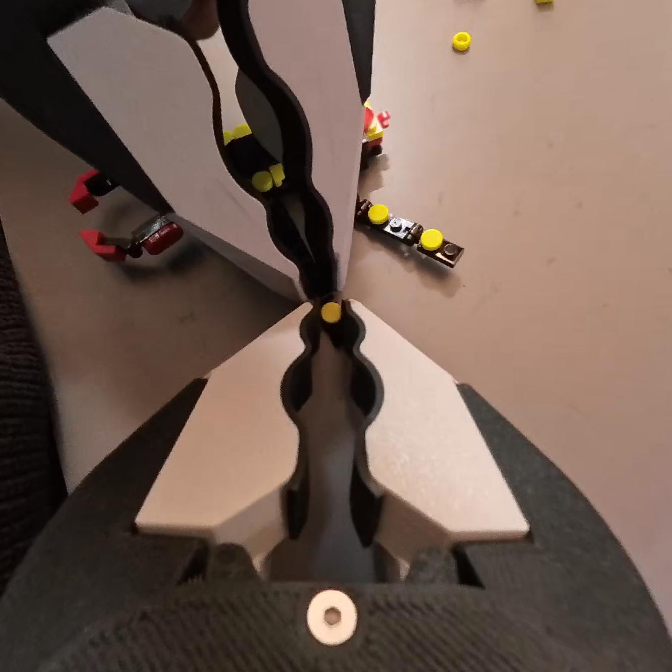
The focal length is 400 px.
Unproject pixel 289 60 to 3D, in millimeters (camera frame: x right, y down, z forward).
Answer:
(-12, -68, 101)

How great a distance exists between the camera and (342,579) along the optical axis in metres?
0.13

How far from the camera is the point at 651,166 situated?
16.9 centimetres

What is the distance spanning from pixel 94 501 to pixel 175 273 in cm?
11.8

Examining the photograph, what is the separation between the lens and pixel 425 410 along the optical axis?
8.6 centimetres

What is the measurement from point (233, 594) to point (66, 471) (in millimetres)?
132

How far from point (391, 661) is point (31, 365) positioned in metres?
0.16

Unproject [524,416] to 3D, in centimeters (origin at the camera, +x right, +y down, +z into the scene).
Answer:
(6.8, 2.9, 14.5)

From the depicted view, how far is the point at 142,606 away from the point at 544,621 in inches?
1.98

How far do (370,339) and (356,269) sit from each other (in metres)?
0.06

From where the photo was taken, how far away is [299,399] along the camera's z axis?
103mm

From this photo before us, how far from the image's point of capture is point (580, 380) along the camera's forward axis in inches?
5.79

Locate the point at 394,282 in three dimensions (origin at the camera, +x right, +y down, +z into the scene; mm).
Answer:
(23, -21, 162)

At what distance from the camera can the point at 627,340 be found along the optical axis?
15.0 cm

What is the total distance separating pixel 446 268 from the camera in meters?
0.16

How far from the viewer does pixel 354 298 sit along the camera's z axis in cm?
16.2

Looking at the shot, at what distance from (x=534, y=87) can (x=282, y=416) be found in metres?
0.19

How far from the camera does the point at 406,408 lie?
0.285ft
